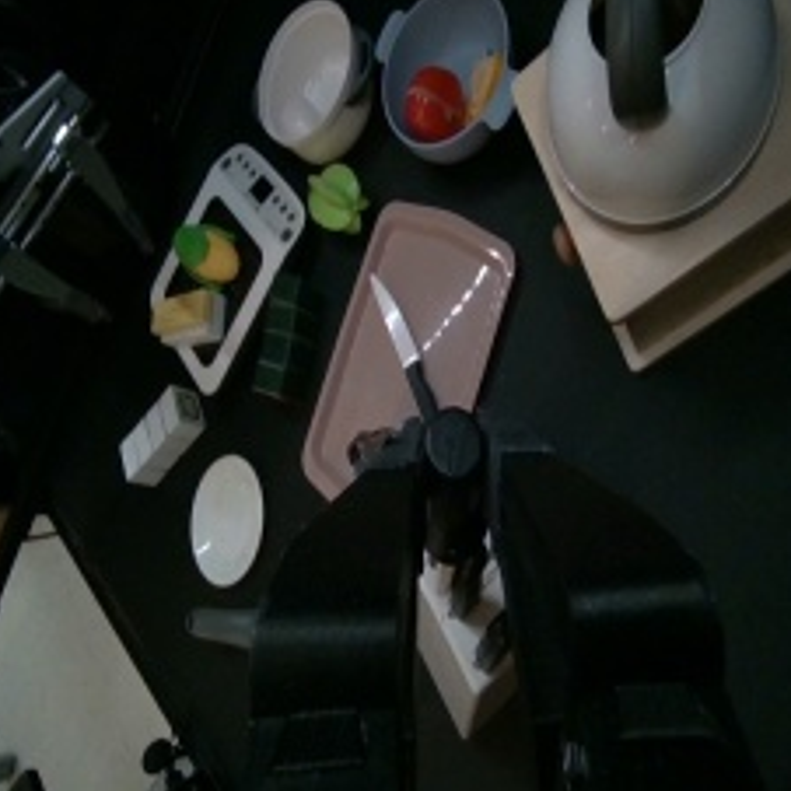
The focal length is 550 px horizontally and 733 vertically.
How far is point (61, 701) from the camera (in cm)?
160.7
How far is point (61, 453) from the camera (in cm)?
74.5
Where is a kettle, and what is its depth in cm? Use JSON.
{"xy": [694, 71], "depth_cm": 25.5}
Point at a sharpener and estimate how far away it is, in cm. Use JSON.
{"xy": [159, 432], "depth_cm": 59.7}
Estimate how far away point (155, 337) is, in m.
0.684
